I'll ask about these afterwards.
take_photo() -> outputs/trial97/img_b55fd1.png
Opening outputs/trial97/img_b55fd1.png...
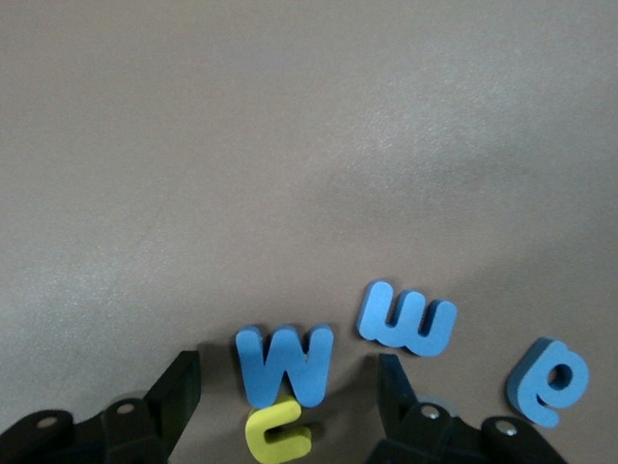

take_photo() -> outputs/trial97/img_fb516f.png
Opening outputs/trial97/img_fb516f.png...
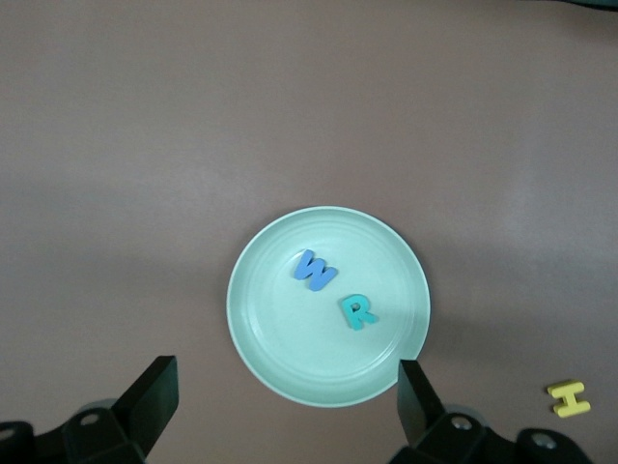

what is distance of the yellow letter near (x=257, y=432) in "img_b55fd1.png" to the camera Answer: Roughly 5.8 inches.
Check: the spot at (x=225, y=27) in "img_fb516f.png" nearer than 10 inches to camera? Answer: no
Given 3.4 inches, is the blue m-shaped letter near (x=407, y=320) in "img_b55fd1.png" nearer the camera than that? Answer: no
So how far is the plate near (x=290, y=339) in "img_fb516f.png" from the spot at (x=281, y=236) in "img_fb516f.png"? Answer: 4.3 inches or so.
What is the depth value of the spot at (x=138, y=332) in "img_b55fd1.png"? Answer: Around 6.0 inches.
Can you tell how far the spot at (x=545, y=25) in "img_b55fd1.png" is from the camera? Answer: 6.3 inches.
